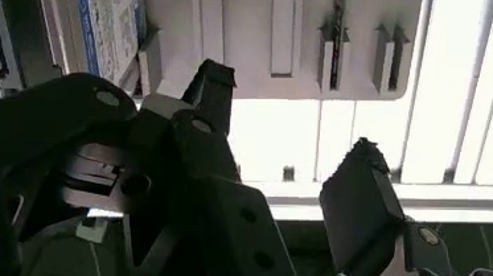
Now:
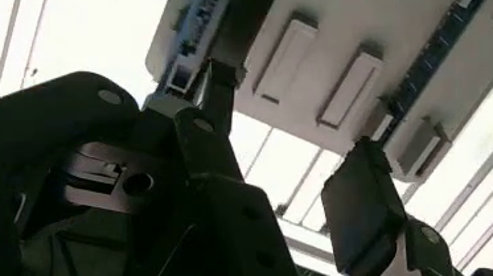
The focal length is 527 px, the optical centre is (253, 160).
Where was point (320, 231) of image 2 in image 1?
hidden
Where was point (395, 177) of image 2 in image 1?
[383, 98]
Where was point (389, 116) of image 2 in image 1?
[329, 43]
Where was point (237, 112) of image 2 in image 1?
hidden
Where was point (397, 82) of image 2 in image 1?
[330, 5]
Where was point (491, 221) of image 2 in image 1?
out of view
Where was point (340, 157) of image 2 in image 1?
[319, 101]
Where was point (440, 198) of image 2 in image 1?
[446, 101]
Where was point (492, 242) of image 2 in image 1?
out of view
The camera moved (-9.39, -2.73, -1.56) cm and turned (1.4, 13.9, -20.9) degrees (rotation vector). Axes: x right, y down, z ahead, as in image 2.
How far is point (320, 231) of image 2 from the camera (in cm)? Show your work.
In image 1: hidden, so can't triangulate
Depth ≈ 41.4 cm
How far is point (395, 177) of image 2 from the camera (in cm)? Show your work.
In image 1: (383, 98)
Lens distortion: small
Without the rotation = (383, 98) rotated by (-1.4, -13.9, 20.9) degrees = (266, 139)
Parallax in x = 266 - 395 = -129 px
Pixels from centre = 266 - 253 = 13 px
Depth = (focal length · move right - pixels from centre · move ahead) / parallax = (527 · (-9.39) - 13 · (-1.56)) / (-129) = (-4948.53 - (-20.28)) / (-129) = -4928.25 / (-129) = 38.2 cm
